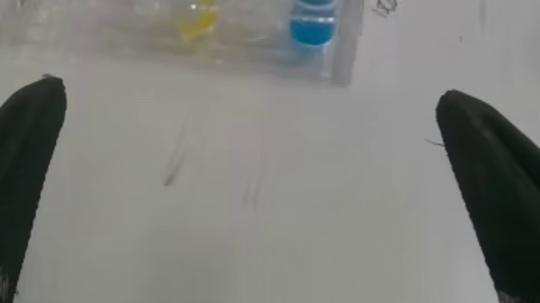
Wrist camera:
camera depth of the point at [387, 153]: 31.6 centimetres
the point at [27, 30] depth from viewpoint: 35.2 centimetres
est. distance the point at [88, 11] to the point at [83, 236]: 16.4 centimetres
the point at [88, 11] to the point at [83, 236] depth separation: 5.4 centimetres
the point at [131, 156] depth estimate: 31.6 centimetres
